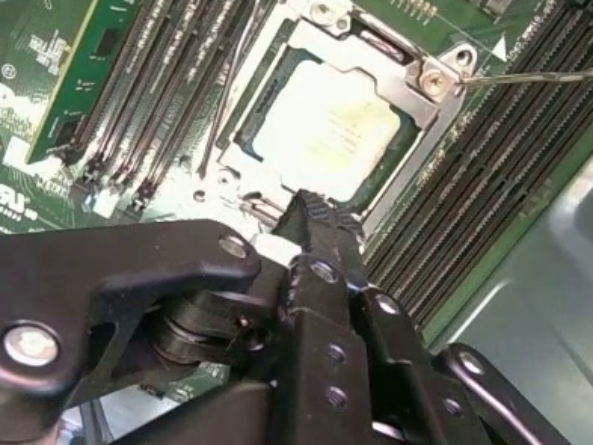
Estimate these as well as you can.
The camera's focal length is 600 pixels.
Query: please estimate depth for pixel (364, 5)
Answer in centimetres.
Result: 21.1 cm
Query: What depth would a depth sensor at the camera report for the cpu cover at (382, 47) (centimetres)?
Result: 21.1 cm
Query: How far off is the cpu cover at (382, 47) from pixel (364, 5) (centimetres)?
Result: 1.6 cm
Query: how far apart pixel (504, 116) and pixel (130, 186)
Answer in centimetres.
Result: 14.1 cm
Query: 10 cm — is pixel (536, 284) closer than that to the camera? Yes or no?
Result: no
